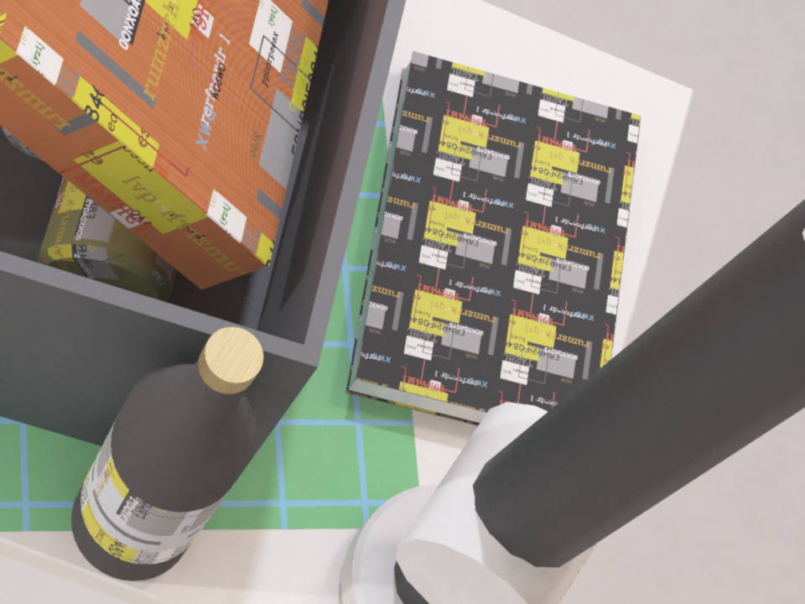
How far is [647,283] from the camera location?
8.320 ft

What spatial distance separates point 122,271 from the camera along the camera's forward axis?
139.3 cm

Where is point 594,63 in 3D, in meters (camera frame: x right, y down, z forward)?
(0.138, -0.172, 1.638)

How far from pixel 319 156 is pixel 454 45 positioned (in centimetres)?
20.9

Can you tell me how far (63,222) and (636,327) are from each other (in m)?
1.208

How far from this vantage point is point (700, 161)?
2.616m

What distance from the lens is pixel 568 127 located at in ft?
5.182

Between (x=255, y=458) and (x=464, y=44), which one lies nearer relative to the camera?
(x=255, y=458)

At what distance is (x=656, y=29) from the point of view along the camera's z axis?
2.666m

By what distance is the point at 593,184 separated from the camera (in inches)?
61.74

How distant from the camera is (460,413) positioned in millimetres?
1496

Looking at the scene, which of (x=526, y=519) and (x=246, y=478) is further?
(x=246, y=478)

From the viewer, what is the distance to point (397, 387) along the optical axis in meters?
1.470

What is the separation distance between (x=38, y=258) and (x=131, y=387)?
16.9 cm

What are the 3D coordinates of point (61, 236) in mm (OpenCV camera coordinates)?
(-209, -40, 1394)

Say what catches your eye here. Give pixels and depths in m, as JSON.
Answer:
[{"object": "book", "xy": [493, 244], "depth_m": 1.529}]

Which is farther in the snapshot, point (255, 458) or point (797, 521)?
point (797, 521)

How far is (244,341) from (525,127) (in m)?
0.470
